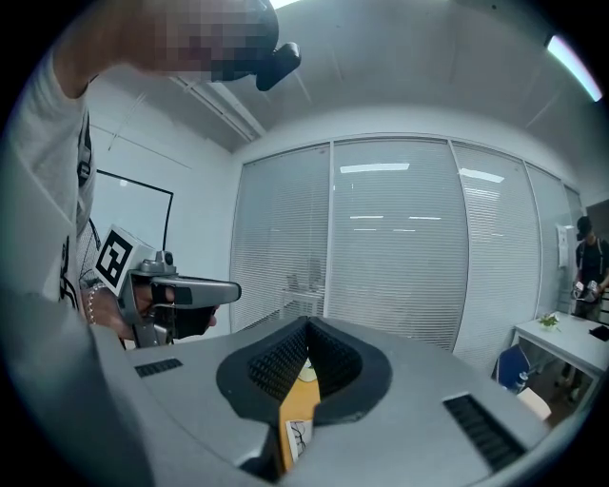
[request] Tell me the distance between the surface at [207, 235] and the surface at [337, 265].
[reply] 1.59 m
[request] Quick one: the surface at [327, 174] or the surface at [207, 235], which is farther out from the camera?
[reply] the surface at [207, 235]
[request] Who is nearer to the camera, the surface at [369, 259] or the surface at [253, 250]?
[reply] the surface at [369, 259]
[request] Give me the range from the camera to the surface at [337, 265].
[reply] 1.15 m
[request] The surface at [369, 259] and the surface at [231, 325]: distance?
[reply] 1.67 m
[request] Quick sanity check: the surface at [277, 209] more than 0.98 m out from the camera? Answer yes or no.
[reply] yes
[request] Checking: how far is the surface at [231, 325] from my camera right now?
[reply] 1.46 m
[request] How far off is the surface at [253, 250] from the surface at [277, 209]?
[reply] 0.50 m
